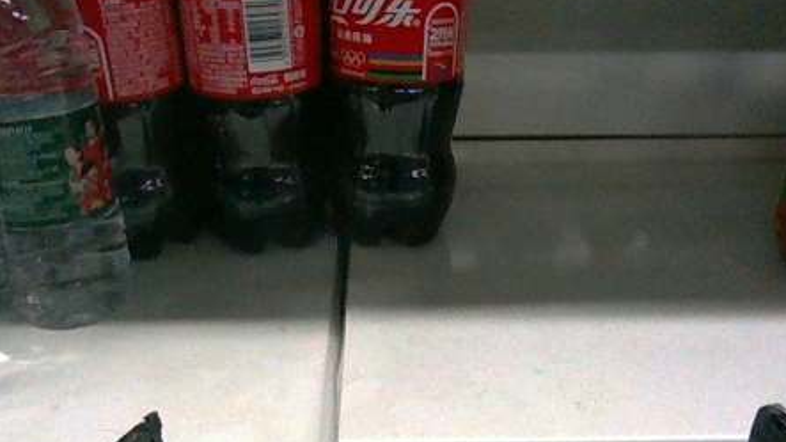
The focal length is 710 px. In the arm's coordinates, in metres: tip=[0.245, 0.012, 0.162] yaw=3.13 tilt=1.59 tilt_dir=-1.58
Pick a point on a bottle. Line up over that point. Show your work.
Bottle: pixel (15, 38)
Going straight down, the gripper lands: below the picture
Error right in the picture ≈ -0.174 m
Error up in the picture ≈ 0.244 m
Picture right, in the arm's axes = (cos(yaw), sin(yaw)) = (cos(3.13), sin(3.13)) = (-1.000, 0.012)
Picture up, in the arm's axes = (-sin(yaw), cos(yaw)) = (-0.012, -1.000)
Move = error right * picture right + error up * picture up = -0.174 * (-1.000, 0.012) + 0.244 * (-0.012, -1.000) = (0.171, -0.246) m
Goal = tip + move = (0.245, 0.012) + (0.171, -0.246) = (0.416, -0.234) m
Distance to move = sqrt(0.171^2 + (-0.246)^2) = 0.300 m
Already lined up (within 0.02 m)? 0.300 >= 0.02, so no
